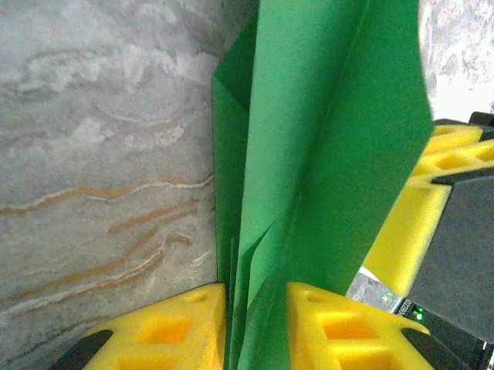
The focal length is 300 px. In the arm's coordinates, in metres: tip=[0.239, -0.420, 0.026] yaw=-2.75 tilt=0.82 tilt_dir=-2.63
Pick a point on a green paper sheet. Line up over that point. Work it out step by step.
Green paper sheet: at (323, 125)
Where the gripper would land: (252, 297)
Gap right in the picture ≈ 0.023 m
Gap up in the picture ≈ 0.051 m
Picture right, in the arm's axes = (cos(yaw), sin(yaw)) = (cos(-2.75), sin(-2.75)) = (-0.924, -0.382)
Picture up, in the arm's axes = (-sin(yaw), cos(yaw)) = (0.382, -0.924)
Move = gap right · picture right + gap up · picture up = 0.023 · (-0.924, -0.382) + 0.051 · (0.382, -0.924) = (-0.002, -0.056) m
New position = tip + move = (0.239, -0.420) + (-0.002, -0.056) = (0.237, -0.476) m
Distance to move = √((-0.002)² + (-0.056)²) = 0.056 m
Lined up before moving (within 0.02 m)? 0.056 ≥ 0.02, so no
